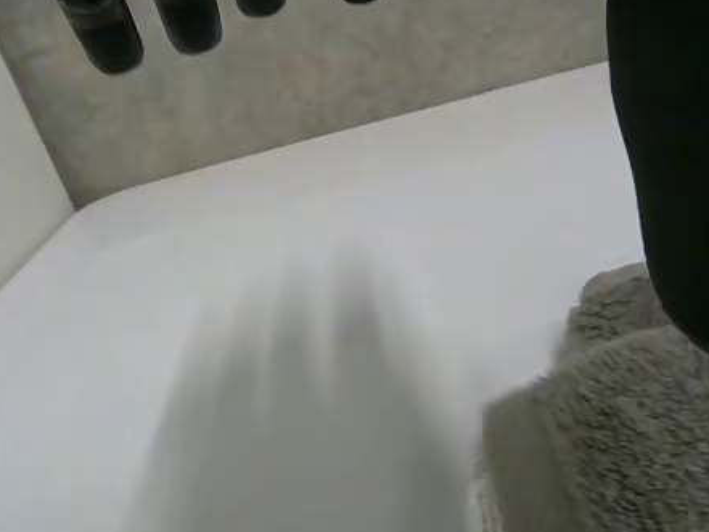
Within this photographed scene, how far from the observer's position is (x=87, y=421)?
274 millimetres

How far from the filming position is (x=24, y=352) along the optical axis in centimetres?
34.6

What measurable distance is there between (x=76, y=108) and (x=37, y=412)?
355mm

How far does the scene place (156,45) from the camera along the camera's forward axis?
53.9cm

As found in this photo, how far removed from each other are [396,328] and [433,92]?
34.8cm

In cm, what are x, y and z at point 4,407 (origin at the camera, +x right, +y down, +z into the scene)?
(-16.2, 6.5, 30.2)

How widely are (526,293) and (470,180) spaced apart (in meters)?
0.139

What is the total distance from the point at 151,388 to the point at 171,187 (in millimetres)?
307

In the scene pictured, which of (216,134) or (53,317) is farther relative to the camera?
(216,134)

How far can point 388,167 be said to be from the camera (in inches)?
18.08

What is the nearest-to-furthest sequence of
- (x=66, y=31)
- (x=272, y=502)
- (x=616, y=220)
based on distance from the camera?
(x=272, y=502) < (x=616, y=220) < (x=66, y=31)

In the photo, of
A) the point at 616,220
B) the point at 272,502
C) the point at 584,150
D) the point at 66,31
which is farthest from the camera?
the point at 66,31

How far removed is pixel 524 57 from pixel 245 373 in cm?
41.9

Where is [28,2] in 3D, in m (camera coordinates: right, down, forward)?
(-0.272, -0.220, 0.520)

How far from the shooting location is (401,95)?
0.567 m

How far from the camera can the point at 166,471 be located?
233mm

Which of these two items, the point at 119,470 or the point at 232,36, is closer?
the point at 119,470

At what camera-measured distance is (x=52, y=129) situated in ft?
1.854

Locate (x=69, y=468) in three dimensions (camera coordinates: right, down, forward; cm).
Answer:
(-10.8, 7.7, 24.9)

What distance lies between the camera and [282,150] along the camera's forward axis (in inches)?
22.30

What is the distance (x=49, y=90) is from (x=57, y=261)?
18.4 cm

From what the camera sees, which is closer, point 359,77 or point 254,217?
point 254,217

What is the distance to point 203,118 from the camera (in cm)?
56.9
